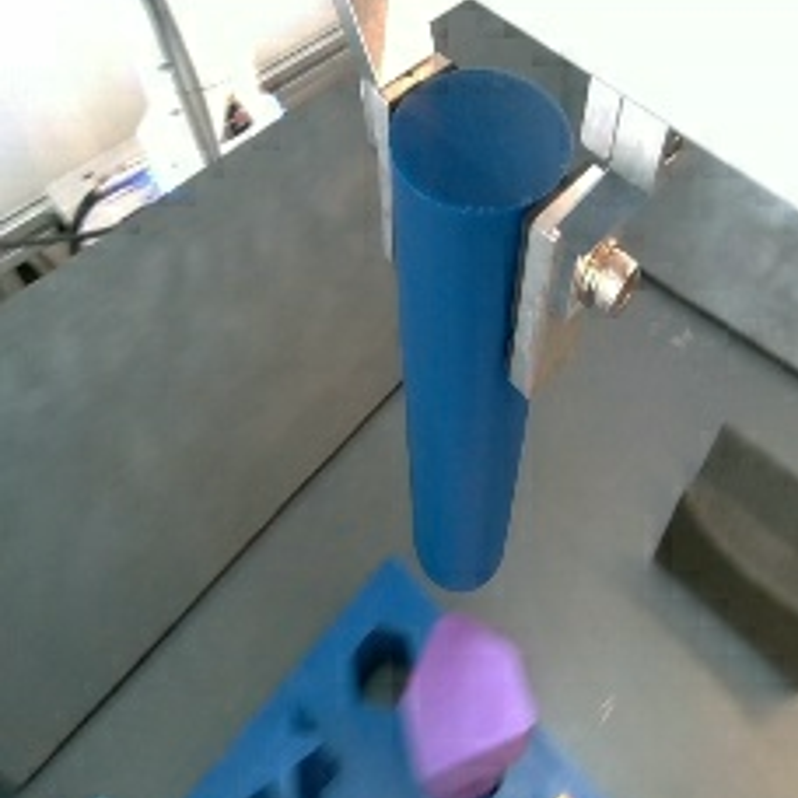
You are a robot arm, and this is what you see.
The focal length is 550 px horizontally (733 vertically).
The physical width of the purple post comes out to 5.5 centimetres.
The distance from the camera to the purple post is 24.2 centimetres.
